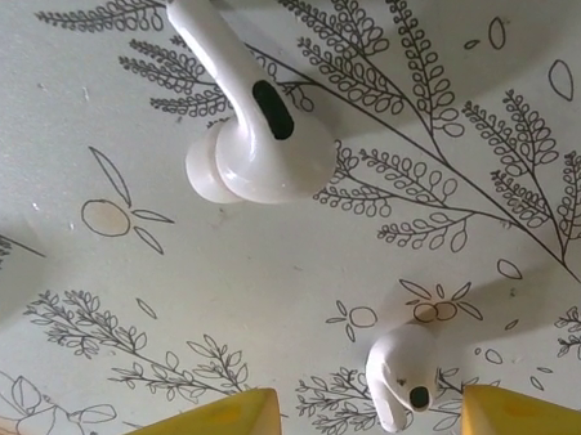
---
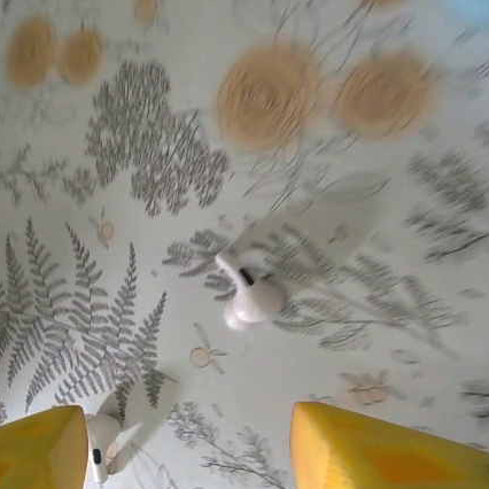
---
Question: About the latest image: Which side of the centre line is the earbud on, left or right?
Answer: left

